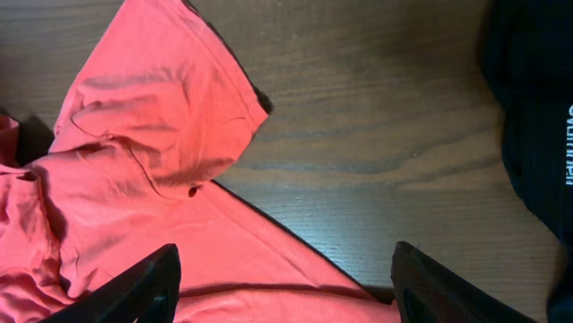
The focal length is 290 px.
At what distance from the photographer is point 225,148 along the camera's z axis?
0.874 feet

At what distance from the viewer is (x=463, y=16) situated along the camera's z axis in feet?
0.71

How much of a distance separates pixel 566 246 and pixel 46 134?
1.603ft

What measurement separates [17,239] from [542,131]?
0.47 m

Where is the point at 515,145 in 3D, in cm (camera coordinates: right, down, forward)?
(15.8, -1.0, 19.7)

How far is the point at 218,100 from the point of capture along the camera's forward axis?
26.7 centimetres

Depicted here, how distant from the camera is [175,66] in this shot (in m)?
0.28

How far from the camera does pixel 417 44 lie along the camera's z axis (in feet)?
0.74

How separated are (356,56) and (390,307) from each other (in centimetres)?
20.5

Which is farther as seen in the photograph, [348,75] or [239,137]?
[239,137]

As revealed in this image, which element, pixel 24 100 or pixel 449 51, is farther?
pixel 24 100

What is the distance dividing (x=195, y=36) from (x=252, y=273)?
22.5 centimetres

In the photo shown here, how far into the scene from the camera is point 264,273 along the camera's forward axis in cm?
26.1

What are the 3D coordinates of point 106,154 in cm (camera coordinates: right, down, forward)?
(-17.3, -0.5, 28.2)

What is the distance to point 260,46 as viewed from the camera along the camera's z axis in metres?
0.26

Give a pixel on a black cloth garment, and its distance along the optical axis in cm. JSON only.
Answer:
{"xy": [537, 107], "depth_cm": 18.4}

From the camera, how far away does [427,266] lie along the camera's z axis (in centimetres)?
7.7
